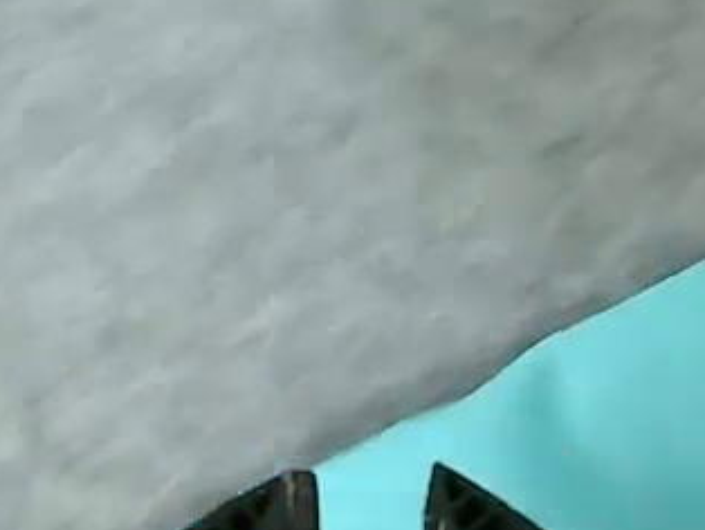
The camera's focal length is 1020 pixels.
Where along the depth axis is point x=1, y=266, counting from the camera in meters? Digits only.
0.216
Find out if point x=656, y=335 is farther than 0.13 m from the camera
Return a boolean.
True
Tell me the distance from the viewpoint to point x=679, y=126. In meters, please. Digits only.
0.208
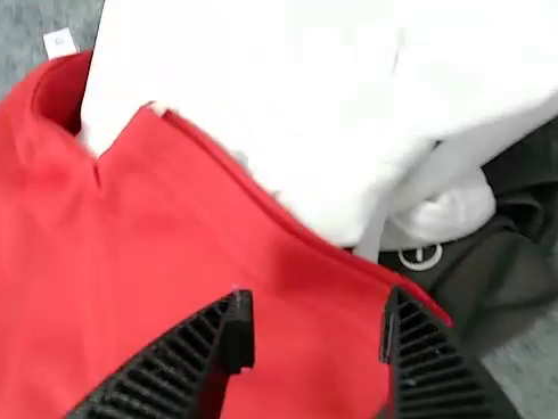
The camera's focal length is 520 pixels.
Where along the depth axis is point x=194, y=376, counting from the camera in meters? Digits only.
0.100
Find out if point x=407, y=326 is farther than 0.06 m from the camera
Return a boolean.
True
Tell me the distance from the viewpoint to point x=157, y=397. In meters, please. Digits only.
0.091
